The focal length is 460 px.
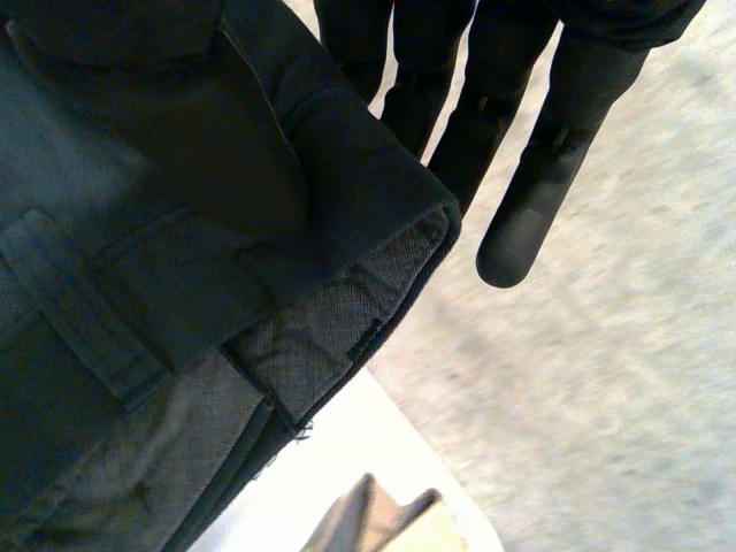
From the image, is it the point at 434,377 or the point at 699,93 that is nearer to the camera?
the point at 699,93

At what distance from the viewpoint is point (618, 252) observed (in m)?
0.56

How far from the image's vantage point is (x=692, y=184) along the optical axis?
1.706ft

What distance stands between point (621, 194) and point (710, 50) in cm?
17.5

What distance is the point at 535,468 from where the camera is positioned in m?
0.63

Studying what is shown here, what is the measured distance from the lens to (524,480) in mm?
638

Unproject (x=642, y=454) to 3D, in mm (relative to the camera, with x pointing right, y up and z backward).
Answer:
(358, -235, -578)

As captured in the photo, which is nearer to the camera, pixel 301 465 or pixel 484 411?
pixel 301 465

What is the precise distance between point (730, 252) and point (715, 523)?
0.34 metres

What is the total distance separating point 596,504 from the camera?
60.7 centimetres

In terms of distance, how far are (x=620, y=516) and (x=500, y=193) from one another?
459 mm

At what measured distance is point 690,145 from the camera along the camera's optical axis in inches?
20.30

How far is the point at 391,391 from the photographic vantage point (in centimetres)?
69.4

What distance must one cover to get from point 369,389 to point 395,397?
0.150 ft

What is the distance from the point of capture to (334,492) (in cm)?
47.7

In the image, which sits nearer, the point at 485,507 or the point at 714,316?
the point at 714,316

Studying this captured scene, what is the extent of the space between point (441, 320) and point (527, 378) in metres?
0.14

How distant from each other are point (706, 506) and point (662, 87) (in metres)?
0.51

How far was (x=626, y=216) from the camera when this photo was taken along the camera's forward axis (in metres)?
0.55

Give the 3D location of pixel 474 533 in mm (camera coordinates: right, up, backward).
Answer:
(152, -361, -621)

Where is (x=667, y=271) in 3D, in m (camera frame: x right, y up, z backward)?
(0.365, 0.000, -0.541)
